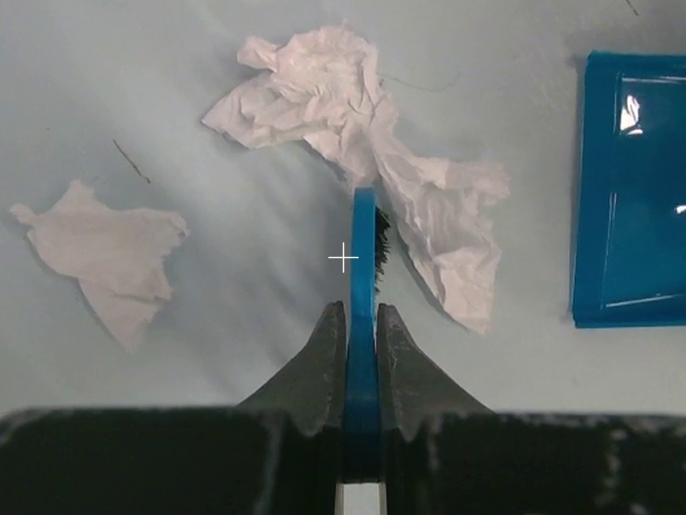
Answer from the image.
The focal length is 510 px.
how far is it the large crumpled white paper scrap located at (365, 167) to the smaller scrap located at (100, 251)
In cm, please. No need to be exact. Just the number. 13
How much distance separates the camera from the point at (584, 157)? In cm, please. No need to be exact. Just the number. 23
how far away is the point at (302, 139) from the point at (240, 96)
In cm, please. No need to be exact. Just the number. 3
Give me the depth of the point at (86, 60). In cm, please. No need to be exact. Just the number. 23
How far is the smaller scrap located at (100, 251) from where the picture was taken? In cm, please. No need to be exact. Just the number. 24
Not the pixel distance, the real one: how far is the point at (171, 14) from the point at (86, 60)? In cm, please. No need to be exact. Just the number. 4
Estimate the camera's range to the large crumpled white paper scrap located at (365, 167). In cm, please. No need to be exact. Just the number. 24
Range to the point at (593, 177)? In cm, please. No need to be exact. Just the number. 23
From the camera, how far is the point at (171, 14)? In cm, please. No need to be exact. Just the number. 23
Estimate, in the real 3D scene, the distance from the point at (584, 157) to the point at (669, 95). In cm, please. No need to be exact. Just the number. 5
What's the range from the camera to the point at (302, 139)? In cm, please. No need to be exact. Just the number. 24
